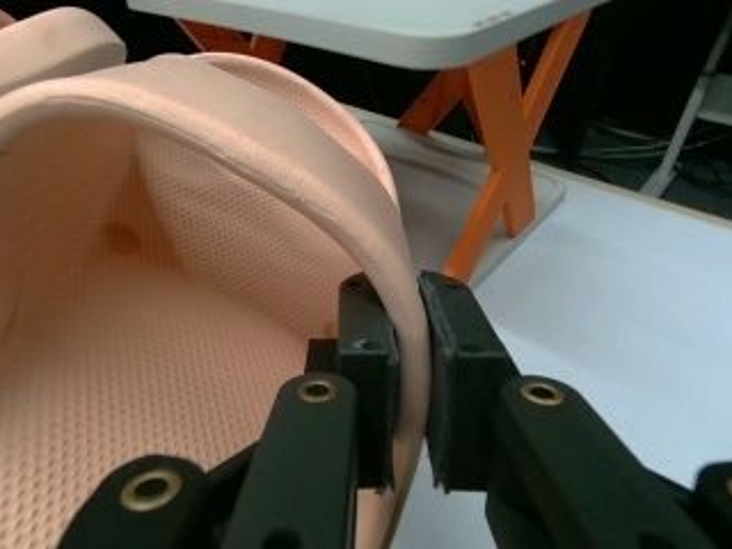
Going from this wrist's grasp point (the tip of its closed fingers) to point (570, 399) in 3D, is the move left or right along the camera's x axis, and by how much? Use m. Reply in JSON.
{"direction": "right", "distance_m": 0.022}

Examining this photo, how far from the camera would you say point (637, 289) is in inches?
13.87

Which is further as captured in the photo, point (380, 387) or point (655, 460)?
point (655, 460)

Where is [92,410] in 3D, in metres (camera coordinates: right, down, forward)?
(-0.066, 0.033, 0.118)

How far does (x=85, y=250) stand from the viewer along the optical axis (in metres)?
0.14

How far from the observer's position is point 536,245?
0.39 m

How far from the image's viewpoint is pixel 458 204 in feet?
1.37

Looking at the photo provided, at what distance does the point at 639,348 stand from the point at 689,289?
8.3 cm

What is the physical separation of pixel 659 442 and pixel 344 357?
25.0 cm

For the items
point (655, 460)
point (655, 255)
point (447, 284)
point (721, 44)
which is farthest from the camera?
point (721, 44)

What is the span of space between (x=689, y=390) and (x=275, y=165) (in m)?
0.30

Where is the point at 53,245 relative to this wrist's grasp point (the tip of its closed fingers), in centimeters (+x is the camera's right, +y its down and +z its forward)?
(-8.2, -1.4, 0.7)

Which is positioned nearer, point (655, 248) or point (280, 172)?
point (280, 172)

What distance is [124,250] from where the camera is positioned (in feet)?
0.50

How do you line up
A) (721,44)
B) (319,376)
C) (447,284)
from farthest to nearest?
(721,44)
(447,284)
(319,376)

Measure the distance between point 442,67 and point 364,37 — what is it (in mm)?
36

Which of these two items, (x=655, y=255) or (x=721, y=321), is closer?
(x=721, y=321)

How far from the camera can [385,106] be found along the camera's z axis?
68.33 inches

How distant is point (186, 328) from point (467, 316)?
3.89 inches

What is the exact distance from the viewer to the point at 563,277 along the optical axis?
36.0 cm

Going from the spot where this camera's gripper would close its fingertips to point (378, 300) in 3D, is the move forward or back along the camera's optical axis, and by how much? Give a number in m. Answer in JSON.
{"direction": "back", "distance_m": 0.021}

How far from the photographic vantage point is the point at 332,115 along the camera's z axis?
18.5 centimetres

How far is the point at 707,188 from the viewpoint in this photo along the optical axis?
6.053ft

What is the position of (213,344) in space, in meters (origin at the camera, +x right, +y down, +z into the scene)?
(-0.048, 0.022, 0.154)

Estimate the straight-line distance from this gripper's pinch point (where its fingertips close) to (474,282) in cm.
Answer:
23.9

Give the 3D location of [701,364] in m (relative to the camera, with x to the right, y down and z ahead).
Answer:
(0.198, 0.054, 0.299)

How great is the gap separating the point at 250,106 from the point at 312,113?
0.341 feet
